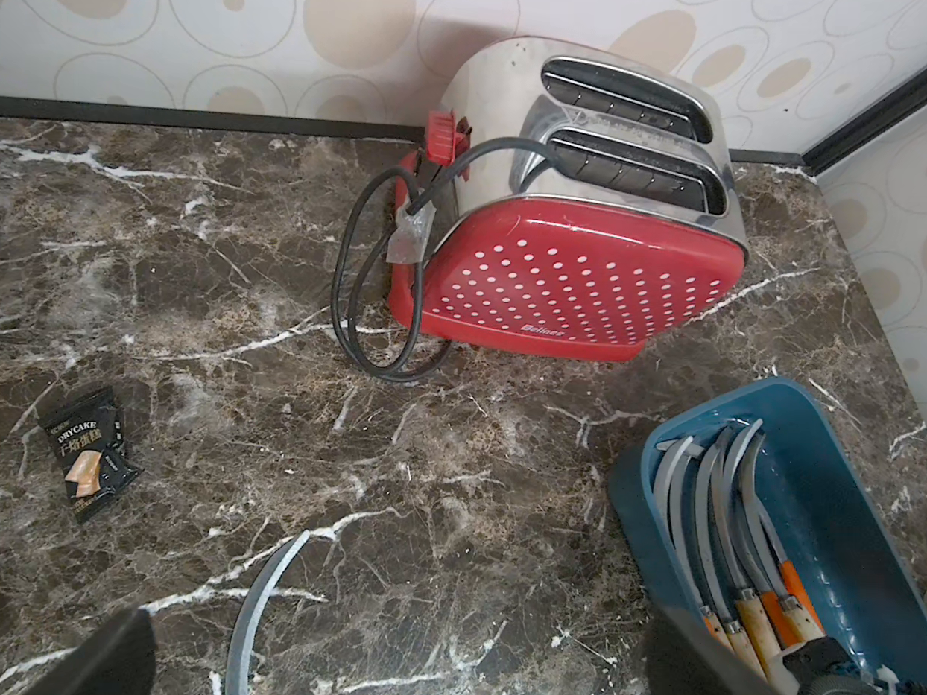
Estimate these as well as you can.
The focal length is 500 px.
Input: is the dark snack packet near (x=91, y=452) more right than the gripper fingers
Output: no
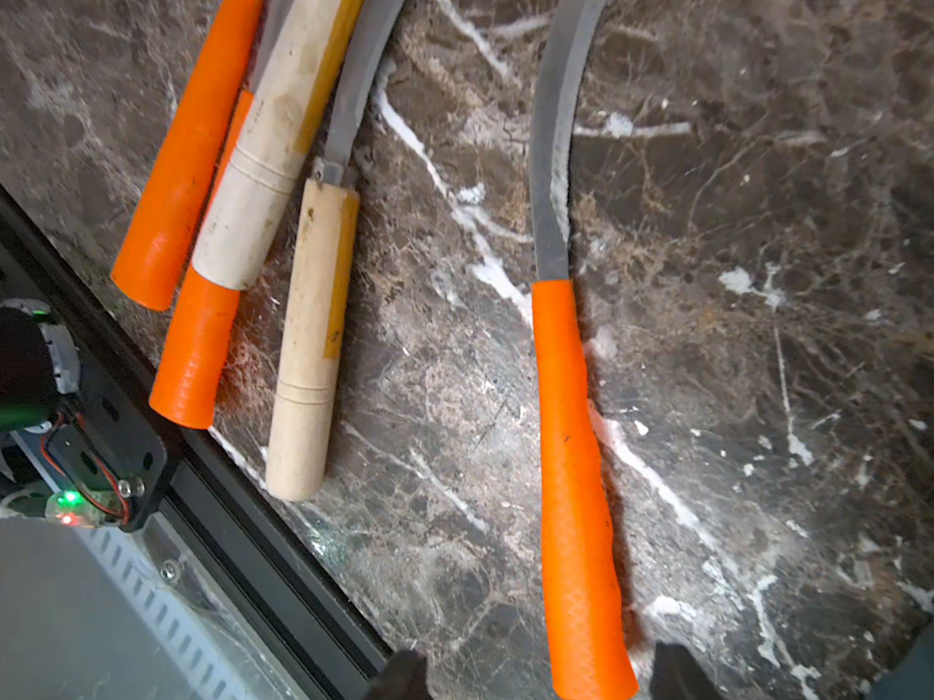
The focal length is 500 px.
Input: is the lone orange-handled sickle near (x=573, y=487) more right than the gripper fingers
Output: yes
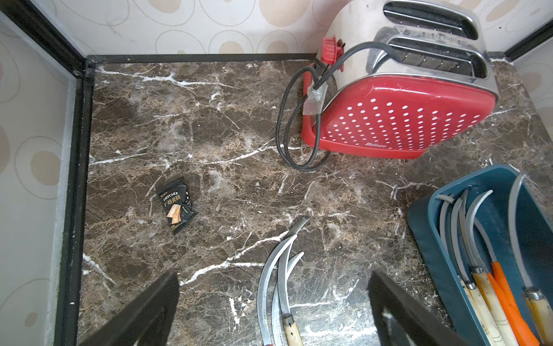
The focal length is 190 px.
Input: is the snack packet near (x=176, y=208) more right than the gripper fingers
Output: no
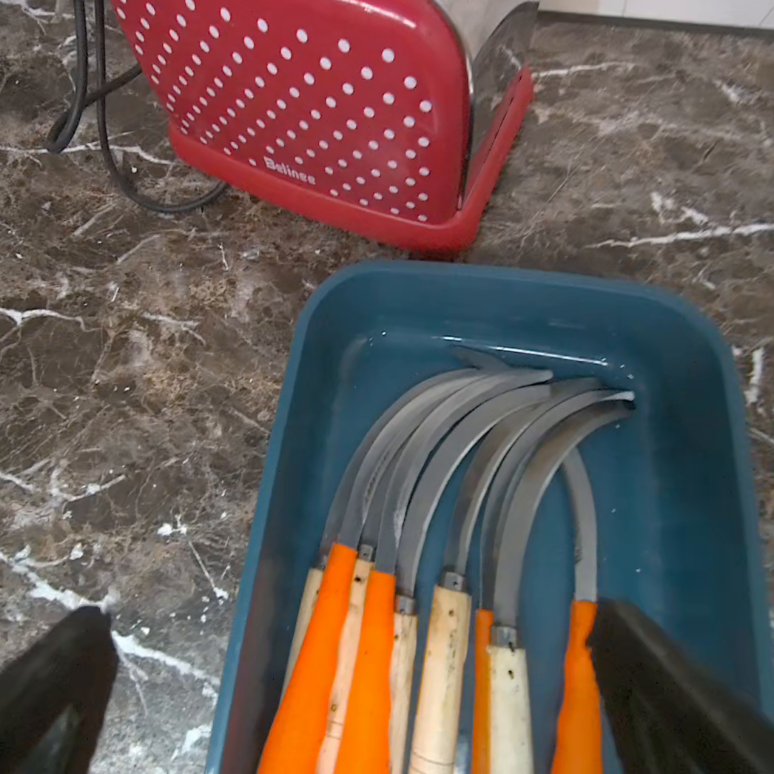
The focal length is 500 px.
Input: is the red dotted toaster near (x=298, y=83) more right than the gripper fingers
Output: no
